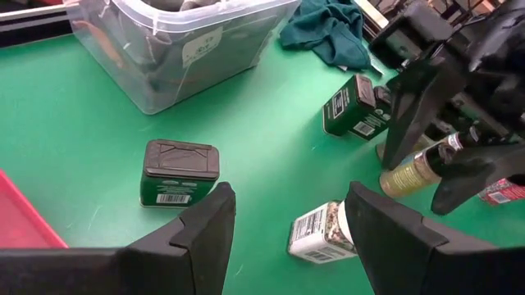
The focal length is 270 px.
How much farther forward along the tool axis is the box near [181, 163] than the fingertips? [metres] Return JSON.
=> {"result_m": 0.101}
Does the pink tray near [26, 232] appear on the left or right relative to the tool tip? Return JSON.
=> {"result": "left"}
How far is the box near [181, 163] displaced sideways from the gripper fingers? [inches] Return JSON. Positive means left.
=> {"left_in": 3.1}
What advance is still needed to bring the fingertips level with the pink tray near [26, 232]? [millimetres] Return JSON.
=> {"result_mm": 83}
